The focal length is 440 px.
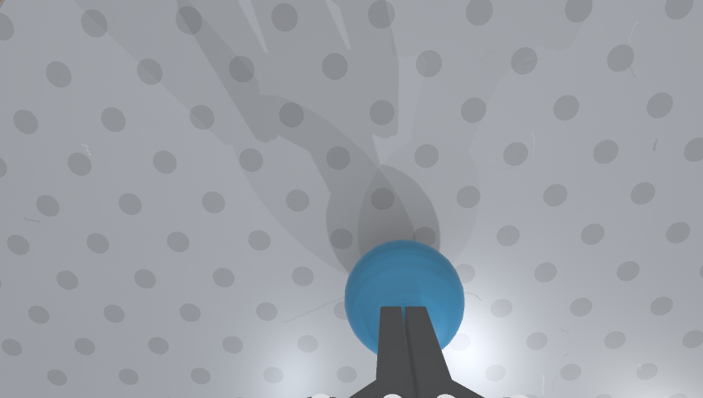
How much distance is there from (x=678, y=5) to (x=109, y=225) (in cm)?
21.3

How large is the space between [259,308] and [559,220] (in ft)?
0.404

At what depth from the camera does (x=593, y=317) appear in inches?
7.03

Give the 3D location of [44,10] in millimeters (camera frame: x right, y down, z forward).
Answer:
(-102, -62, 146)

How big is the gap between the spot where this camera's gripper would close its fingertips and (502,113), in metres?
0.084

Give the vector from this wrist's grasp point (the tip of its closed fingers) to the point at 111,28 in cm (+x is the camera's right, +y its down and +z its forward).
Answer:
(-9.6, -9.9, 1.3)

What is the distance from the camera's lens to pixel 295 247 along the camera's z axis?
0.562 ft

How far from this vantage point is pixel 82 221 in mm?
169

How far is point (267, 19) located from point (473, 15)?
68 mm

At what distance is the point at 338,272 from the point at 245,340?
0.051 meters

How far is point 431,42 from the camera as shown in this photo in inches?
5.77

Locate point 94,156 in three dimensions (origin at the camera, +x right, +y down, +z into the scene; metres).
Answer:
(-0.094, -0.016, 0.161)

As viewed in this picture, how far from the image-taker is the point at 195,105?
15.5 cm

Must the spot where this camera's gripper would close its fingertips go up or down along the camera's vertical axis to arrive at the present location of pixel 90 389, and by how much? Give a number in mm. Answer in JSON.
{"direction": "down", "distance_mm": 43}

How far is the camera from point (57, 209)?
168 mm

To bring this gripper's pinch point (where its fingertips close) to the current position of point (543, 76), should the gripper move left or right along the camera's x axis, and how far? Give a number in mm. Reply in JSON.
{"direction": "right", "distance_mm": 49}

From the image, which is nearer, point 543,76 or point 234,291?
point 543,76

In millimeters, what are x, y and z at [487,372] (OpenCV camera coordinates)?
(59, 75, 188)

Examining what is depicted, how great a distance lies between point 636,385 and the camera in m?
0.189

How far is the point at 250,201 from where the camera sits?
16.6cm

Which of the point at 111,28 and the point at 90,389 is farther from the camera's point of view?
the point at 90,389

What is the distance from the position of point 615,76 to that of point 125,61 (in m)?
0.166

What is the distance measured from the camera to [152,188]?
0.165 m

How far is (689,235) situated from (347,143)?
0.134 metres

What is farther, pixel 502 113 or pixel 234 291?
pixel 234 291
